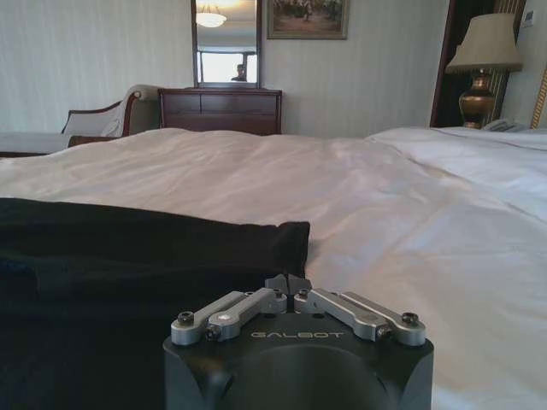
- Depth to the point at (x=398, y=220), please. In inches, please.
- 19.9 in
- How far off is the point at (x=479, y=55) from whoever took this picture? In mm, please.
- 2077 mm
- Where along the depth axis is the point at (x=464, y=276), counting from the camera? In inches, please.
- 14.4 in
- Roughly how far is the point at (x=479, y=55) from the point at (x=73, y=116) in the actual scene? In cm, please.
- 380.8 cm
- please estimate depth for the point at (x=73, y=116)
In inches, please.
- 143.4 in
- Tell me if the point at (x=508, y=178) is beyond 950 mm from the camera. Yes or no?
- no
